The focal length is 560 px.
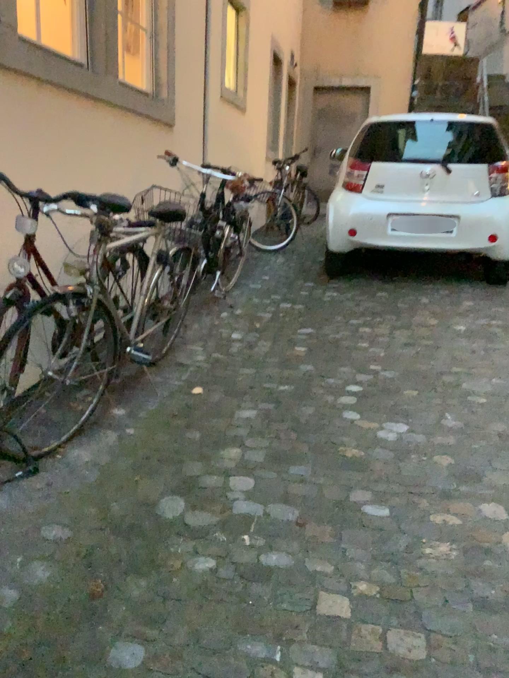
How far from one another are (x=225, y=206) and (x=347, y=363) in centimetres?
180

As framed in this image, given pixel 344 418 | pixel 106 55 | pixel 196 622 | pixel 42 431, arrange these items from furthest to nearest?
pixel 106 55
pixel 344 418
pixel 42 431
pixel 196 622

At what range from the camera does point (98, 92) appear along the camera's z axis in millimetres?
2945

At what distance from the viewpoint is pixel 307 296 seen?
463 centimetres

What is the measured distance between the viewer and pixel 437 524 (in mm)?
1869

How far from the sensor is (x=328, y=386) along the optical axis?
292 centimetres

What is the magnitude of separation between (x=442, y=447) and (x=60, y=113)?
2.26 meters

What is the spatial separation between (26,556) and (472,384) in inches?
88.2

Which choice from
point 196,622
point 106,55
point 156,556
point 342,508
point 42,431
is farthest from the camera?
point 106,55

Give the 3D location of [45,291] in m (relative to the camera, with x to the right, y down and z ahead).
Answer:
(-0.95, -0.18, 2.56)

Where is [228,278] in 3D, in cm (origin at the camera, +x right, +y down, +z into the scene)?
(-21, -44, 466)

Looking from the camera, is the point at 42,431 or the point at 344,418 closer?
the point at 42,431

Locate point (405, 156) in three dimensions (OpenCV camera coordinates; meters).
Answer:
(1.34, -1.54, 4.94)

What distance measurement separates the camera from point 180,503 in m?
1.99

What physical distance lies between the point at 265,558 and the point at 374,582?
325 mm

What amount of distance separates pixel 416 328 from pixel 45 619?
9.81 feet

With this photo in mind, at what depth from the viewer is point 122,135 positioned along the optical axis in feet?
10.8

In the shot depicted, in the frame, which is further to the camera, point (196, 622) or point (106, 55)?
point (106, 55)

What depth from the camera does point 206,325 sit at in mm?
3840

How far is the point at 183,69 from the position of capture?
13.9 feet

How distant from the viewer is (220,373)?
307cm

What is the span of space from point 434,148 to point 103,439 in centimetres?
382
